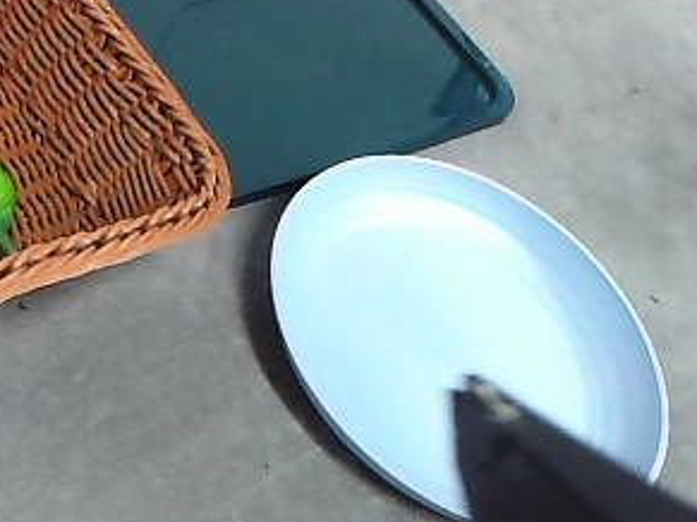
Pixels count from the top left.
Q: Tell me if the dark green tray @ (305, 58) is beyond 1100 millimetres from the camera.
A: Nope.
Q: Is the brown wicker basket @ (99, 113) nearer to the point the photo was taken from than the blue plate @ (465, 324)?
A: Yep.
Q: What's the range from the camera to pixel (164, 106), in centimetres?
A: ~44.1 centimetres.
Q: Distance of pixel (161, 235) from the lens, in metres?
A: ~0.403 metres.
